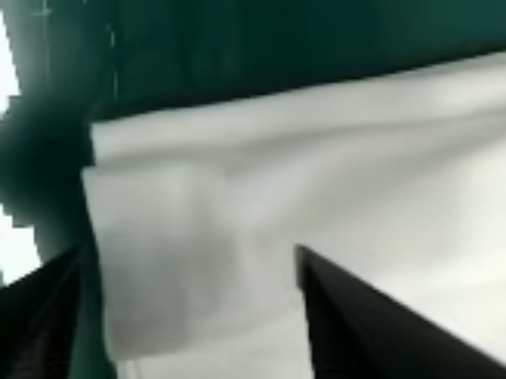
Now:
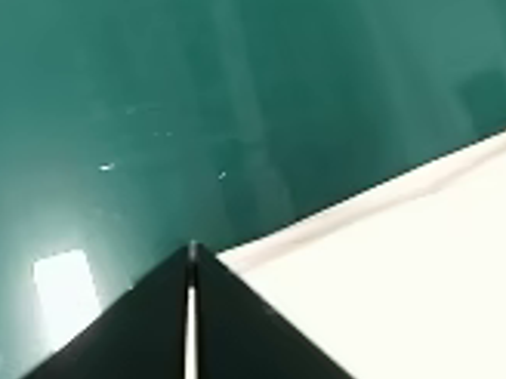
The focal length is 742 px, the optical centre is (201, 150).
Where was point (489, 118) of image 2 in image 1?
out of view
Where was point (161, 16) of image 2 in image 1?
out of view
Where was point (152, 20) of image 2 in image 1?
out of view
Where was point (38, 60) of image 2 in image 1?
out of view
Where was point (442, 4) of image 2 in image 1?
out of view
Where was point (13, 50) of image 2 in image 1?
out of view
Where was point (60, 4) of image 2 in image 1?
out of view
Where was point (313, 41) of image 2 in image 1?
out of view
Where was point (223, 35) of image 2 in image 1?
out of view
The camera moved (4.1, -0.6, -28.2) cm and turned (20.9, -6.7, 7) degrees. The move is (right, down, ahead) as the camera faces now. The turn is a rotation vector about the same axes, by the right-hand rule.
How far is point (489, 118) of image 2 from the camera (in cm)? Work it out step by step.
Same point in image 1: out of view, so can't triangulate
Depth ≈ 50.5 cm
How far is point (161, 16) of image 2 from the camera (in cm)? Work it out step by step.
Same point in image 1: out of view, so can't triangulate
Depth ≈ 52.1 cm
